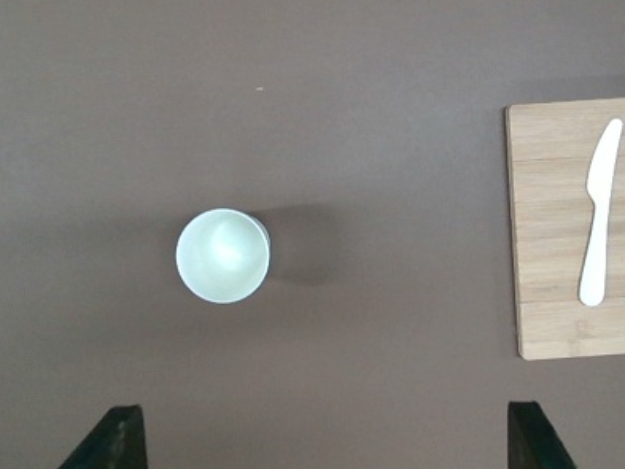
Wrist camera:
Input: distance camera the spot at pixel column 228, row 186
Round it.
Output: 23 inches.
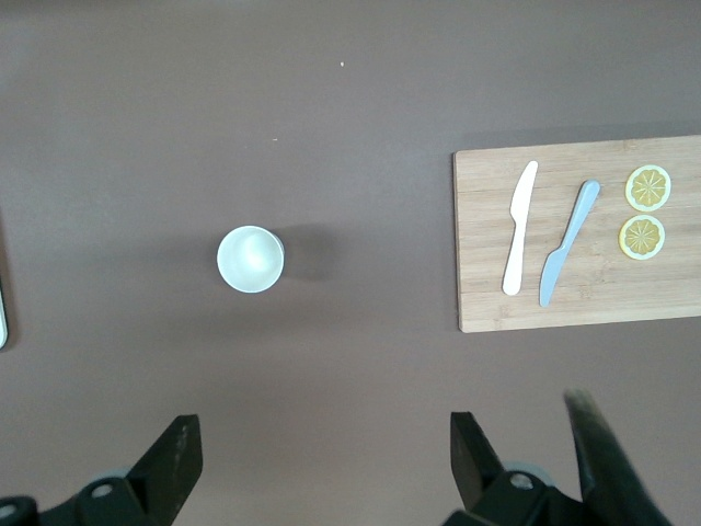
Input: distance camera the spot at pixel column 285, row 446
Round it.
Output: 24 inches.
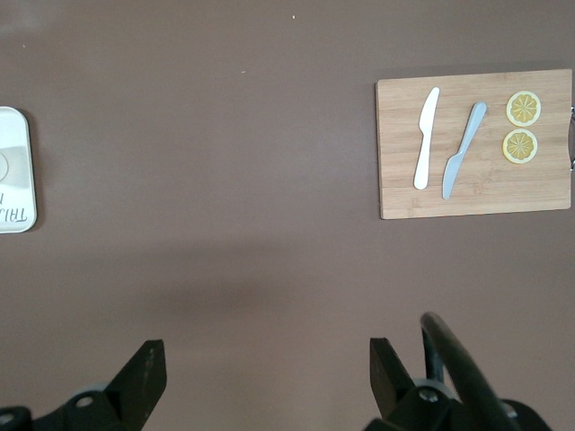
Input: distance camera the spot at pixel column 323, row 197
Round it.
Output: 24 inches.
